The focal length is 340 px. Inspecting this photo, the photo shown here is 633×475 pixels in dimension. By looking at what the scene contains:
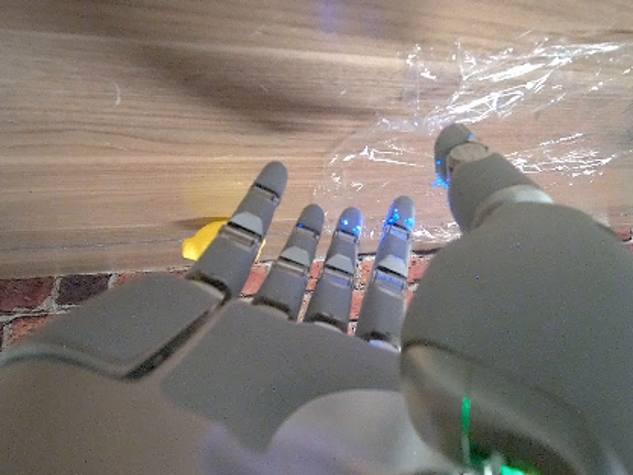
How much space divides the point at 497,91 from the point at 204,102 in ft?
0.526

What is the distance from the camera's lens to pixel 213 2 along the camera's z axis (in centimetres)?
12.6

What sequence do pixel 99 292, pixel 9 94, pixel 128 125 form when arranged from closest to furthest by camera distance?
pixel 9 94
pixel 128 125
pixel 99 292

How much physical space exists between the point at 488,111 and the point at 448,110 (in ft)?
0.089

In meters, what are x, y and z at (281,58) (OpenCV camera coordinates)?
(-0.014, -0.073, 0.154)

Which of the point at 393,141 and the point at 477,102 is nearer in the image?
the point at 477,102

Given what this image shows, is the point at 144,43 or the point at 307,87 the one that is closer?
the point at 144,43

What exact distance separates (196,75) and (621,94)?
0.244 m

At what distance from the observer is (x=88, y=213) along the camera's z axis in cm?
35.7

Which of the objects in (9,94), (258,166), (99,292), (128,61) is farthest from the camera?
(99,292)

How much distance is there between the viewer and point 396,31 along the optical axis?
0.139 m

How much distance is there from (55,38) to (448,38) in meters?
0.156

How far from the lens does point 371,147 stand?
24.7 centimetres

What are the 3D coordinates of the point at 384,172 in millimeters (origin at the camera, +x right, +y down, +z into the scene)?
(62, -53, 294)

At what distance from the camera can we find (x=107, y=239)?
1.509ft

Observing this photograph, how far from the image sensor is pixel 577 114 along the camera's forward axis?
21.1 centimetres

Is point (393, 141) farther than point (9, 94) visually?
Yes

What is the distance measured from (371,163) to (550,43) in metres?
0.143

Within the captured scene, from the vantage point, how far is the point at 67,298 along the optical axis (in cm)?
69.8

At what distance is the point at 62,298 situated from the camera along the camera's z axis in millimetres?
697

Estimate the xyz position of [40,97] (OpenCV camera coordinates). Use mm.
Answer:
(-128, -60, 176)

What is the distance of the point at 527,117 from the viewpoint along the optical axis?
0.212 metres

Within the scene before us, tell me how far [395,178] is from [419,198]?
0.269 feet
